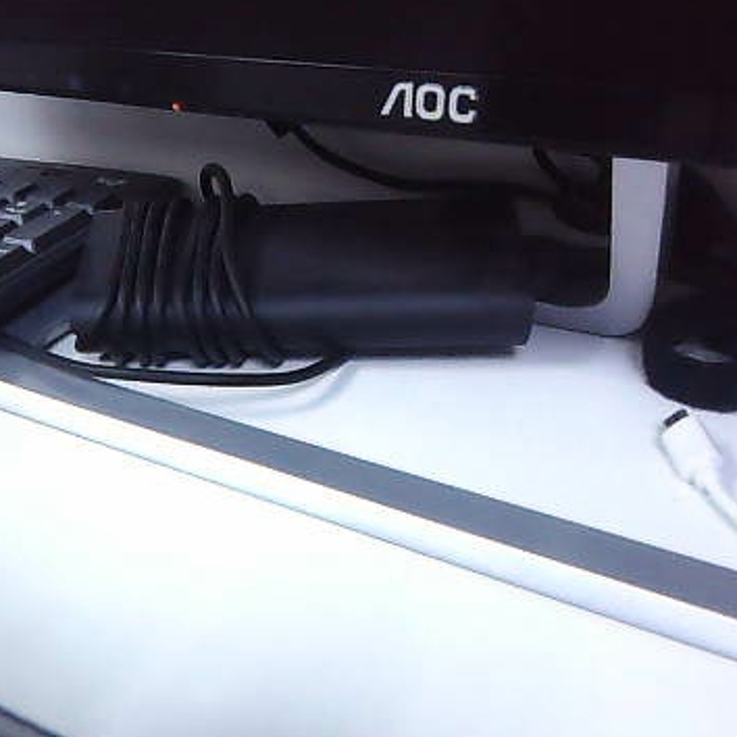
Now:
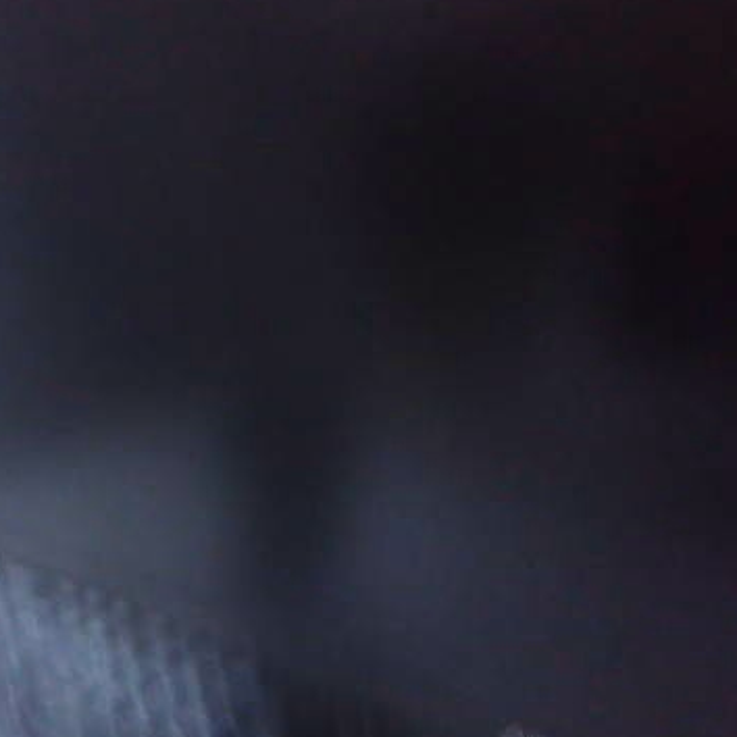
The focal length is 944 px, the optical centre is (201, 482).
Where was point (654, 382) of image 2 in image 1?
out of view
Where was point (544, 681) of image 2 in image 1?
out of view
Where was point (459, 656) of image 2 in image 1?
out of view
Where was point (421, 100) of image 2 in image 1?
out of view
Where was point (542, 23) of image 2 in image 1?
out of view
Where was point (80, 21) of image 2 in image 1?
out of view
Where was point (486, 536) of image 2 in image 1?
out of view
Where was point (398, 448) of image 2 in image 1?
out of view
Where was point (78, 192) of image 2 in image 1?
out of view
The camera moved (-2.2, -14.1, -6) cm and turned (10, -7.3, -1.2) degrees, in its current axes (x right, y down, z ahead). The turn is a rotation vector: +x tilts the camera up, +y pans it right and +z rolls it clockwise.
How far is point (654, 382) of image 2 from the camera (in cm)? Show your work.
Match in image 1: out of view, so can't triangulate
Depth by eye ~ 22.1 cm
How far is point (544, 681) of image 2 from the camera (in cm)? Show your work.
Match in image 1: out of view, so can't triangulate
Depth by eye ~ 27.8 cm
